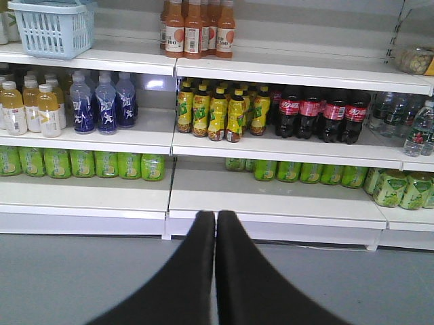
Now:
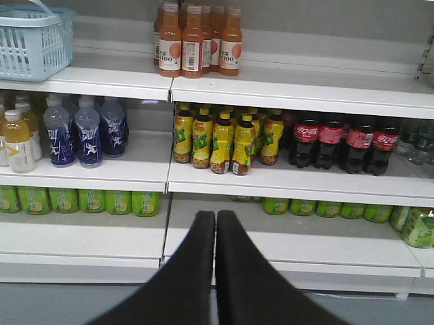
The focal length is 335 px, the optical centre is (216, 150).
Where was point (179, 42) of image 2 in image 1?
[182, 28]
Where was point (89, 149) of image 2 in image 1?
[106, 119]
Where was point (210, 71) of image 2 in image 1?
[208, 54]
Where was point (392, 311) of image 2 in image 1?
[363, 259]
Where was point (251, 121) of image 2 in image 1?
[242, 96]
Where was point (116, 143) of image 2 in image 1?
[128, 115]
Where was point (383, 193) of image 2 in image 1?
[353, 157]
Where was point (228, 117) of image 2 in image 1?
[222, 92]
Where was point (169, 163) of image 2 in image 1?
[173, 133]
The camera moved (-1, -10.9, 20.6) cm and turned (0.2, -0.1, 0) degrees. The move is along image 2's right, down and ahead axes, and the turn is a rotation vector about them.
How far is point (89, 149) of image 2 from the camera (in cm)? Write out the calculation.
In image 1: (106, 119)
Lens distortion: small
Corrected for the turn = (106, 119) rotated by (-0.2, 0.1, 0) degrees = (107, 120)
Shift in y = 120 - 149 = -29 px
Pixels from centre = 120 - 150 = -30 px
Depth = (focal length * move down - pixels from centre * move ahead) / shift = (335 * (-10.9) - (-30) * 20.6) / (-29) = (-3651.5 - (-618)) / (-29) = -3033.5 / (-29) = 104.6 cm
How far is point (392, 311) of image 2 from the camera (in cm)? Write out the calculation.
In image 1: (363, 259)
Lens distortion: small
Corrected for the turn = (363, 259) rotated by (-0.2, 0.1, 0) degrees = (364, 260)
Shift in y = 260 - 311 = -51 px
Pixels from centre = 260 - 150 = 110 px
Depth = (focal length * move down - pixels from centre * move ahead) / shift = (335 * (-10.9) - 110 * 20.6) / (-51) = (-3651.5 - 2266) / (-51) = -5917.5 / (-51) = 116.0 cm
